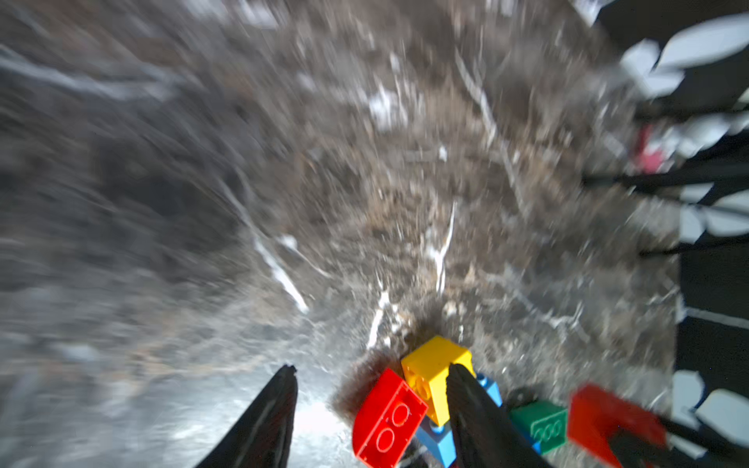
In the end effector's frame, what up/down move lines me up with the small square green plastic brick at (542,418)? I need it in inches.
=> Down by 6.8 in
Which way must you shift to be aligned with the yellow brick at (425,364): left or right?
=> Right
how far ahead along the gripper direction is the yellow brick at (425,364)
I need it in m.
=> Approx. 0.062 m
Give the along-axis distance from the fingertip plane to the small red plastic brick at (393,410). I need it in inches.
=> Approx. 1.5 in
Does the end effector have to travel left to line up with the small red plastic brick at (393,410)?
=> No
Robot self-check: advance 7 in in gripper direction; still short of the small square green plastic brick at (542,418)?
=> No
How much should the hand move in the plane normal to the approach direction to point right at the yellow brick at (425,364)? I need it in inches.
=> Right by 1.6 in, then down by 3.0 in
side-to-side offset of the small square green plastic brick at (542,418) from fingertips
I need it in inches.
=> Right by 6.5 in
